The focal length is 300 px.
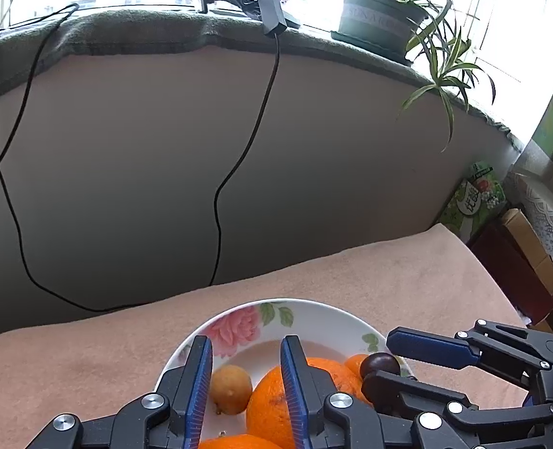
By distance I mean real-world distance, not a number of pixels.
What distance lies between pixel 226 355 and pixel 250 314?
0.032 m

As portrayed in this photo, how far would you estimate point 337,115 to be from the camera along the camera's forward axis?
36.6cm

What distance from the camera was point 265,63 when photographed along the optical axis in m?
0.274

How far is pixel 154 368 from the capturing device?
16.9cm

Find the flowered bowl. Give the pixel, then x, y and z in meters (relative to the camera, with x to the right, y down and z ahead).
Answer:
(320, 314), at (0.032, 0.063, 0.204)

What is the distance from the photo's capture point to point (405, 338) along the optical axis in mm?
159

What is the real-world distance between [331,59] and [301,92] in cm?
5.6

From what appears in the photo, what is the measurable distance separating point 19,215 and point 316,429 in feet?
1.031

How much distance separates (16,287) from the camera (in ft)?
0.838

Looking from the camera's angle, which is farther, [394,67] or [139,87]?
[394,67]

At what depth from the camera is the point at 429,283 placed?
12.21 inches

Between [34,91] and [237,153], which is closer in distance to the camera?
[34,91]

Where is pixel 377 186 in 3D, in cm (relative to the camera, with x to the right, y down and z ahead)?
(18.3, -7.2, 52.0)

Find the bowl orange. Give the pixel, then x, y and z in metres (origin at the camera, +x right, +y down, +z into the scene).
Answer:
(277, 406), at (0.002, 0.086, 0.123)

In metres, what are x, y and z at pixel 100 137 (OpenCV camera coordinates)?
(-0.155, -0.085, 0.230)

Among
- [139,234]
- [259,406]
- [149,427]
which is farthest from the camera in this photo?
[139,234]

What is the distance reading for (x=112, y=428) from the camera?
2.22 inches

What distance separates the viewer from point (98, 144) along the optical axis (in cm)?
23.3

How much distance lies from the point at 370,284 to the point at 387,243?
82 mm
